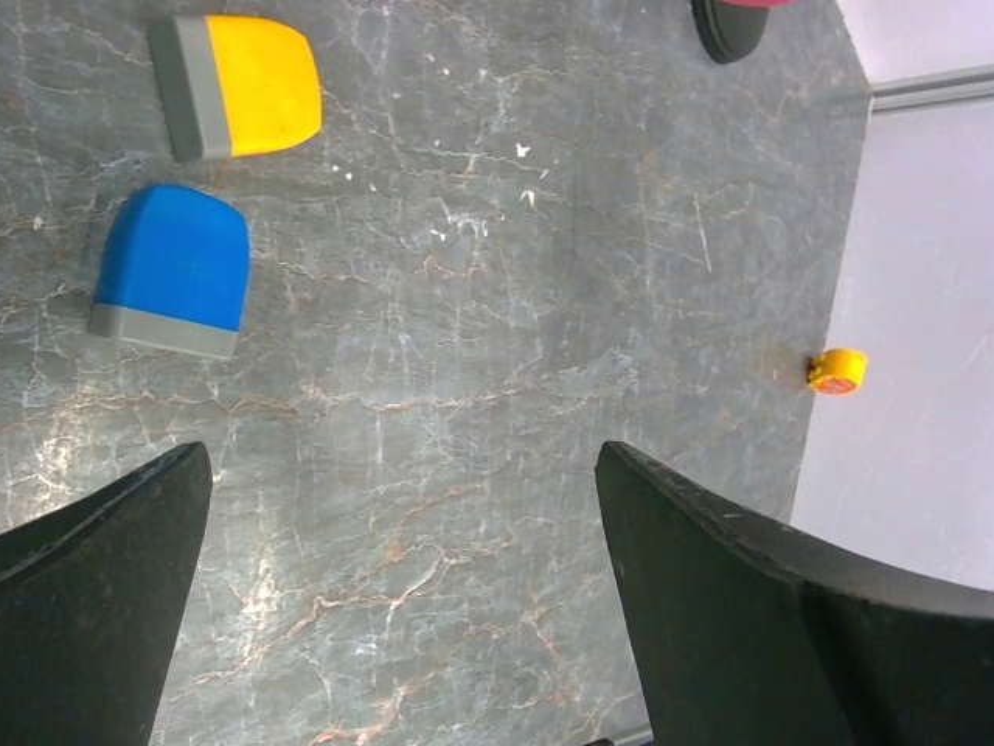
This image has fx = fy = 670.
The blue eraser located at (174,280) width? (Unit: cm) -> ~4.4 cm.
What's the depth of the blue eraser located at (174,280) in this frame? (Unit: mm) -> ~210 mm.
